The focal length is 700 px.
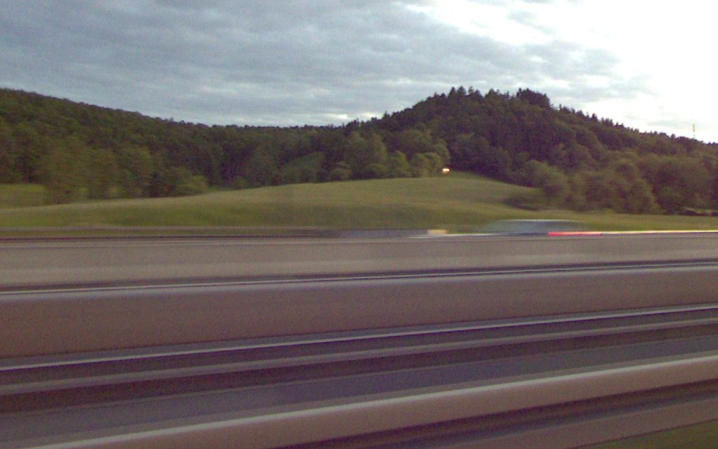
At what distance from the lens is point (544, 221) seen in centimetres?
7259

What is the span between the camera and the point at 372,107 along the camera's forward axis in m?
5.25

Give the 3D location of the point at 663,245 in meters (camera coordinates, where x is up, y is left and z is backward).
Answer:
(-0.74, -10.63, -23.18)

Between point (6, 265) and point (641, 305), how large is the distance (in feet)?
52.6

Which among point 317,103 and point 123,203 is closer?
point 317,103

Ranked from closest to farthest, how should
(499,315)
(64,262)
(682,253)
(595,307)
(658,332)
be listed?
1. (499,315)
2. (595,307)
3. (658,332)
4. (64,262)
5. (682,253)

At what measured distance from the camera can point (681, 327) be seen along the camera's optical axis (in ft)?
23.3

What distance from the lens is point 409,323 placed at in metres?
2.87

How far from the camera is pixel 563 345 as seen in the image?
6.56 metres

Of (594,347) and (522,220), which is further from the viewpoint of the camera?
(522,220)

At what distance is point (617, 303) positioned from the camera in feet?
10.8

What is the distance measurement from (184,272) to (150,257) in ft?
2.62

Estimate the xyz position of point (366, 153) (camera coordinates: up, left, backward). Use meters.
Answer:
(0.50, -0.06, -5.24)

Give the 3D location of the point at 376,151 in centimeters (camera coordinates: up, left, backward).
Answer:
(52, -14, -521)

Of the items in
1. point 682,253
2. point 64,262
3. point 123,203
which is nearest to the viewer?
point 64,262

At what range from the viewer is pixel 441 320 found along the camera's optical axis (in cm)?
293

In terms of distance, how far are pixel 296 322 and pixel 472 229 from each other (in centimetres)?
6467

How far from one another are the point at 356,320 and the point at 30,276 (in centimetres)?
1561

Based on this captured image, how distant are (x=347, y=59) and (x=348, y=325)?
9.47 ft

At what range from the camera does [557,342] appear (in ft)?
21.3

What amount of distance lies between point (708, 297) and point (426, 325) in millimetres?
1639

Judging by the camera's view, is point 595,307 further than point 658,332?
No

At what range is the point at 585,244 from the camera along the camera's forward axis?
22036mm
